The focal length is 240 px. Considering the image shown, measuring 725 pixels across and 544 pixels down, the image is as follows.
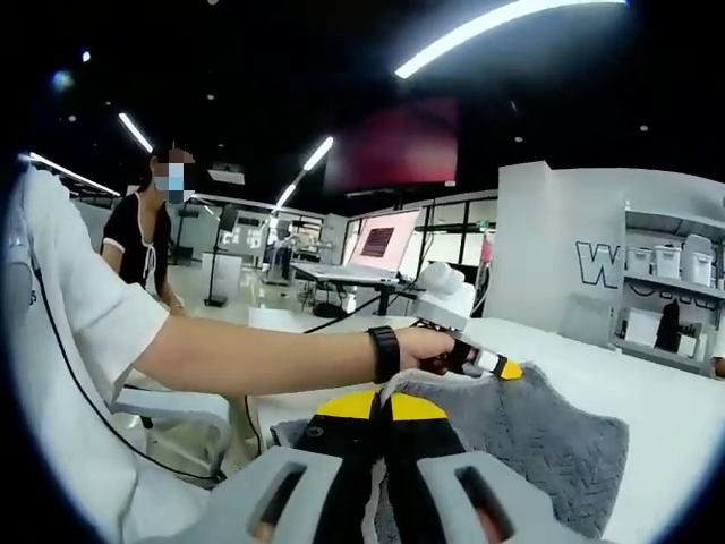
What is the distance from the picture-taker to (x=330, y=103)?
2.208m

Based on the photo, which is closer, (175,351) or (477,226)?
(175,351)

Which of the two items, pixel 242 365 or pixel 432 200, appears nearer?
pixel 242 365

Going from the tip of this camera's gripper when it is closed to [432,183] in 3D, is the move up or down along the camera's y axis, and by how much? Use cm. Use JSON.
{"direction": "up", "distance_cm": 34.7}

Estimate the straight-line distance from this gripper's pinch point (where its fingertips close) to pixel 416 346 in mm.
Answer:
125

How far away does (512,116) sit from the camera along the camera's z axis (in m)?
1.744

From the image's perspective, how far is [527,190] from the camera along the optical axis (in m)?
2.343

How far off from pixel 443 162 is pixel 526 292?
234.9 centimetres

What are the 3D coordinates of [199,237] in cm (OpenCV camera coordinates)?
(-447.6, -117.0, 480.5)

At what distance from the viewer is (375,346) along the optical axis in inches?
9.25

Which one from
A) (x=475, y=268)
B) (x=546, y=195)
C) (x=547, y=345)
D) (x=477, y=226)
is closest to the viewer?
(x=547, y=345)

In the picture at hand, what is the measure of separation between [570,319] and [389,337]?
2.396 metres

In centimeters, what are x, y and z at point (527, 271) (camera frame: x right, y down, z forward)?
(173.4, -13.7, 234.7)

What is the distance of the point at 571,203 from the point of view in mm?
2030

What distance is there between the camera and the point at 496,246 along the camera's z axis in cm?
269.4

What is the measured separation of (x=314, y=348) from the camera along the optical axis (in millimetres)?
222

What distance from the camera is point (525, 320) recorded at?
231.8cm

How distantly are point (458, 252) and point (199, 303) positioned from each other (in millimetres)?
4322

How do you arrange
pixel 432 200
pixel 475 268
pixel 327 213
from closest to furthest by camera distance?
1. pixel 475 268
2. pixel 432 200
3. pixel 327 213

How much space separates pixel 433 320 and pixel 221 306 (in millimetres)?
3547

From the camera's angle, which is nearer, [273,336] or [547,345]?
[273,336]

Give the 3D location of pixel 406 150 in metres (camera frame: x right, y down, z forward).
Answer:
(0.099, -0.435, 0.692)

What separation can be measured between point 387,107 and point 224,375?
3.251ft

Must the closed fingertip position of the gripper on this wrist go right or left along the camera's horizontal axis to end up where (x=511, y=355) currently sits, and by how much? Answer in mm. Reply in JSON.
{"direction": "right", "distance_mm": 341}

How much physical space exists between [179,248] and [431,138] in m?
6.503

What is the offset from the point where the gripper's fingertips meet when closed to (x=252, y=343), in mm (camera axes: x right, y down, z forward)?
(-129, 2, 72)

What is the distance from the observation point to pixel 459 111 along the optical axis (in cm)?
57.2
